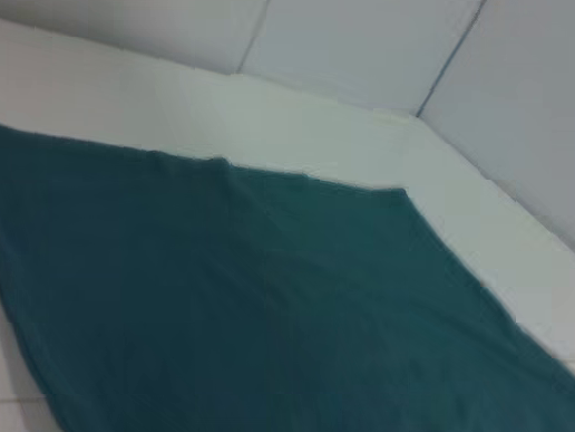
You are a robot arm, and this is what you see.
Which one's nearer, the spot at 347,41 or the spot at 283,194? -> the spot at 283,194
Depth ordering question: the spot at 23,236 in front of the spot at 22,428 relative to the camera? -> no
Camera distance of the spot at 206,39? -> 970 millimetres
